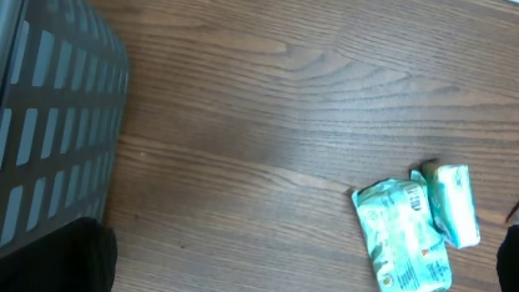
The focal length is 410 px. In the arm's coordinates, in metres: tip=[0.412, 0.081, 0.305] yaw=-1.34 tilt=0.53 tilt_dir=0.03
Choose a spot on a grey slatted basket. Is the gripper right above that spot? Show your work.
Grey slatted basket: at (41, 85)
Where the gripper would land: (265, 151)
Offset right in the picture ≈ -0.112 m
Offset up in the picture ≈ 0.045 m
Picture right, in the arm's axes = (cos(yaw), sin(yaw)) = (cos(-1.34), sin(-1.34)) = (0.229, -0.973)
Picture up, in the arm's axes = (-sin(yaw), cos(yaw)) = (0.973, 0.229)
Move = offset right × picture right + offset up × picture up = -0.112 × (0.229, -0.973) + 0.045 × (0.973, 0.229) = (0.018, 0.119) m
Goal = tip + move = (0.412, 0.081) + (0.018, 0.119) = (0.430, 0.200) m
Distance to move = √(0.018² + 0.119²) = 0.120 m
Lined up (within 0.02 m)? 0.120 ≥ 0.02, so no
